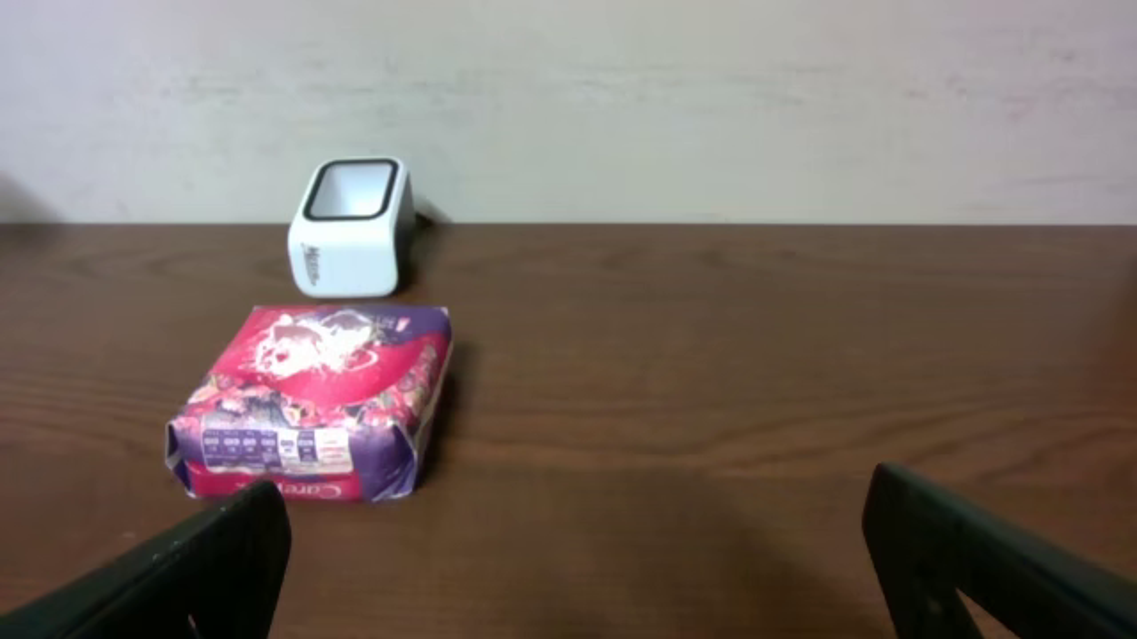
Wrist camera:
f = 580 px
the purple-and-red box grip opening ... 12 centimetres.
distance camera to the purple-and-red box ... 28 centimetres.
